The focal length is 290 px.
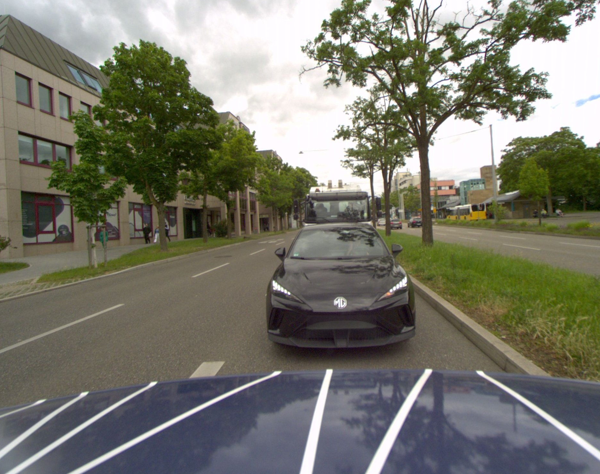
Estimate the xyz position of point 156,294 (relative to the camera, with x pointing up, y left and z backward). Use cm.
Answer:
(-142, 354, -791)

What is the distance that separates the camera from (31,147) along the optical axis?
20574 mm

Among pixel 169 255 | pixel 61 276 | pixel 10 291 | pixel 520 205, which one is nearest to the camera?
pixel 10 291

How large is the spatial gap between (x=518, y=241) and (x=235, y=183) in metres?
22.6

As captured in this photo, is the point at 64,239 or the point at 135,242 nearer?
the point at 64,239

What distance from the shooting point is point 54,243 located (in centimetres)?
1971

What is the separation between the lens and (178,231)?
31803mm

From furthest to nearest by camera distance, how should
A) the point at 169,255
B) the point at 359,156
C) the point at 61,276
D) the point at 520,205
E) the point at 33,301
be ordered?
the point at 520,205 → the point at 359,156 → the point at 169,255 → the point at 61,276 → the point at 33,301

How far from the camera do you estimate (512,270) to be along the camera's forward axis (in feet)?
21.1

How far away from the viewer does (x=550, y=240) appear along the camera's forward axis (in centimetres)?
1597

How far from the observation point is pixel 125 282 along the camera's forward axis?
10033mm

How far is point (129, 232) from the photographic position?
2493 centimetres

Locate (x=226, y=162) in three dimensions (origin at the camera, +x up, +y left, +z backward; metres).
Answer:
(5.74, 5.44, -23.00)

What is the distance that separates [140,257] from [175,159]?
565 centimetres

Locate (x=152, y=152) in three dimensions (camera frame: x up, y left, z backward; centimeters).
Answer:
(434, 736, -1559)

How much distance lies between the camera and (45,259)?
17.6 m

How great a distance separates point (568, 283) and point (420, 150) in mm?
7305

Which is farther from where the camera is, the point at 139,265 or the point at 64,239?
the point at 64,239

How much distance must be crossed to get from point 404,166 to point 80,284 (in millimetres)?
16468

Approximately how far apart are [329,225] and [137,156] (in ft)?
38.2

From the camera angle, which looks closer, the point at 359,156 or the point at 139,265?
the point at 139,265

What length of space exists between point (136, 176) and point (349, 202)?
14592mm

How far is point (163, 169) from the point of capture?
636 inches
